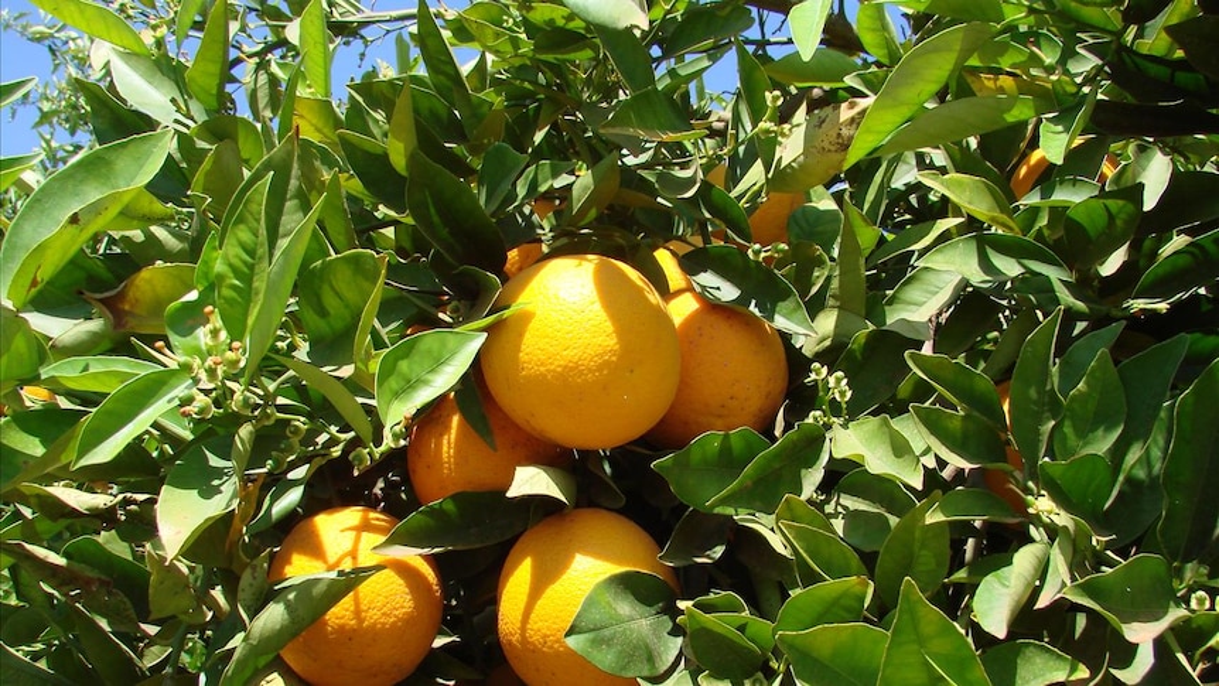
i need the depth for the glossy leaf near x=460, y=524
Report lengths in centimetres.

roughly 65.3 centimetres

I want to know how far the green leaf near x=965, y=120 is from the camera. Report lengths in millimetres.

roughly 653 millimetres

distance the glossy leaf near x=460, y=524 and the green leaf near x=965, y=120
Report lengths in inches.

roughly 10.2 inches

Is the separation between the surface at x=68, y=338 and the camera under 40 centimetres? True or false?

false

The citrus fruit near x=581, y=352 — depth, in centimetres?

roughly 62.6 centimetres

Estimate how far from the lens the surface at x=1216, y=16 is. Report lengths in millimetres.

roughly 643 millimetres

